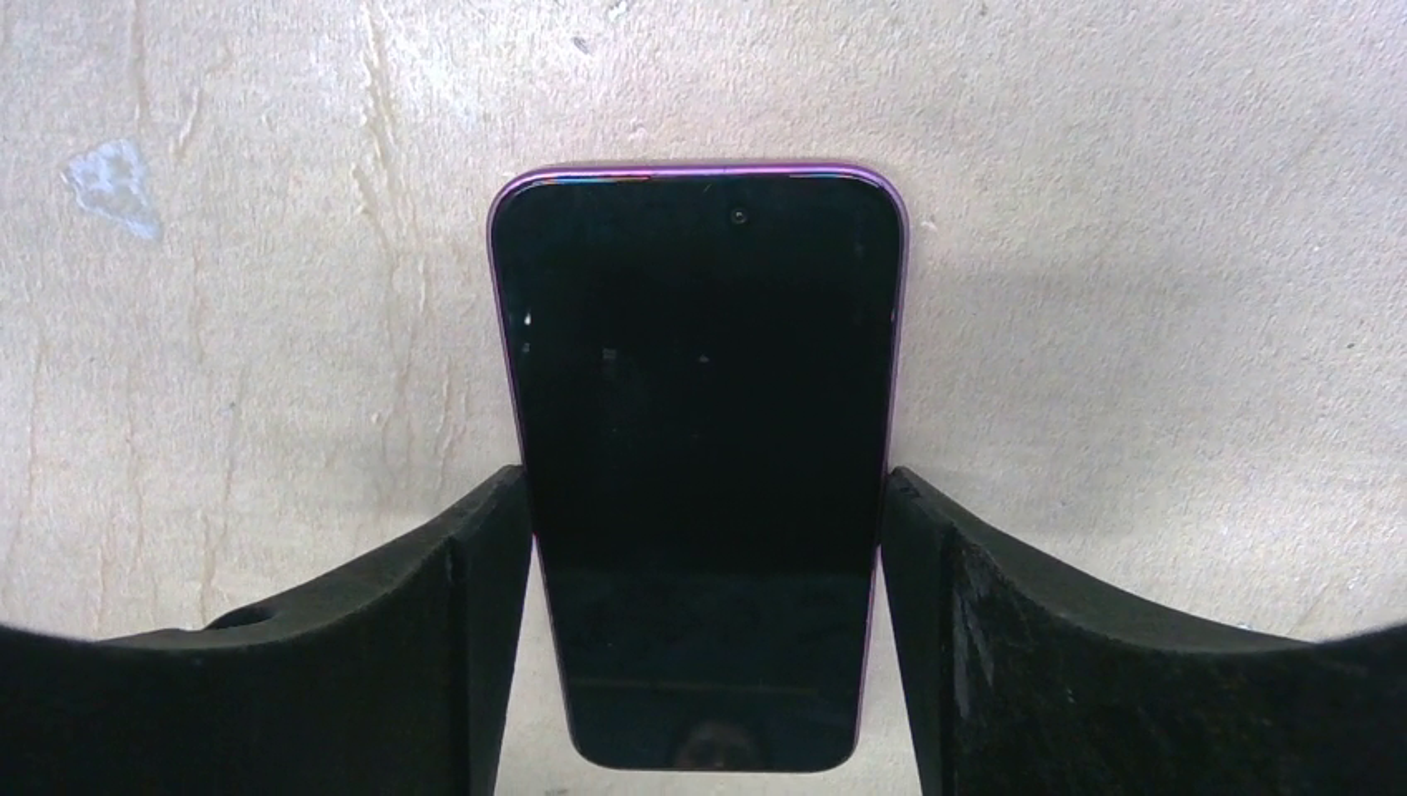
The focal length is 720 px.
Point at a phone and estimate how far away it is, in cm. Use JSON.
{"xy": [701, 281], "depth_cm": 12.9}
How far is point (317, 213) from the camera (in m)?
0.13
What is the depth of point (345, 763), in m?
0.07
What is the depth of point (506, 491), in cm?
12.8
